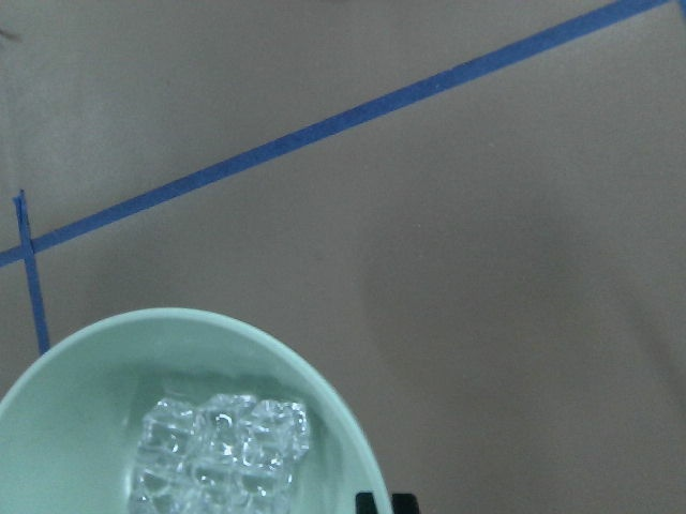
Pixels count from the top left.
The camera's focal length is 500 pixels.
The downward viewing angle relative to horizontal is 71 degrees.
